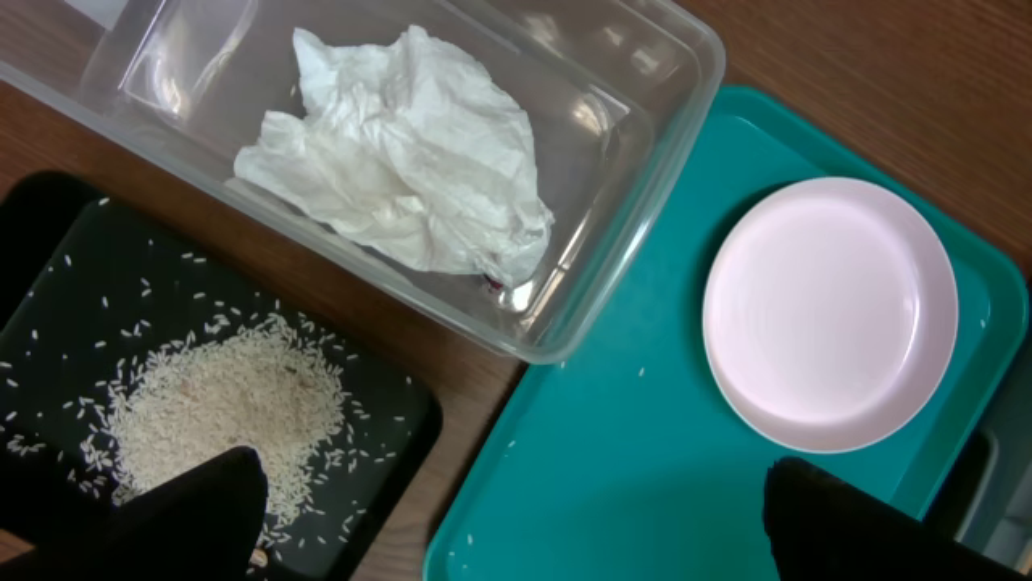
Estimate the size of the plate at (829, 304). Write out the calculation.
Real size ~ 19.2 cm
Opposite edges: (830, 178), (830, 452)
Size in the image = 452 - 178 = 274 px
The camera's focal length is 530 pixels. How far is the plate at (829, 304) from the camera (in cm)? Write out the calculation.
Depth = focal length * real size / size in the image = 530 * 19.2 / 274 = 37.1 cm
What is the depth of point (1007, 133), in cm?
38.7
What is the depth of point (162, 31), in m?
0.317
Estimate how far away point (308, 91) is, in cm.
31.5
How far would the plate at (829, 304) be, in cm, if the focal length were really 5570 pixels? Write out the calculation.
Depth = focal length * real size / size in the image = 5570 * 19.2 / 274 = 390.3 cm
